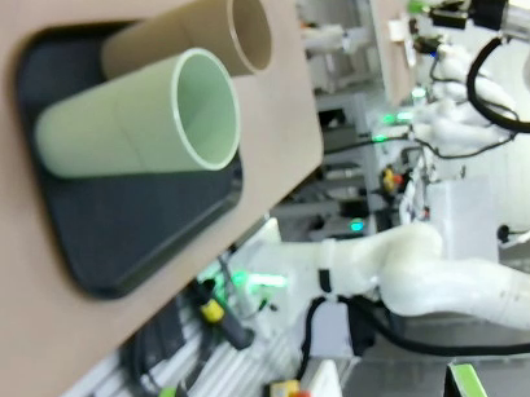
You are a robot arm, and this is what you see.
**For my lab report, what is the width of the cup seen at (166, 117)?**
0.075 metres

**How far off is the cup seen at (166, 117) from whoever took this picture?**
0.291 metres

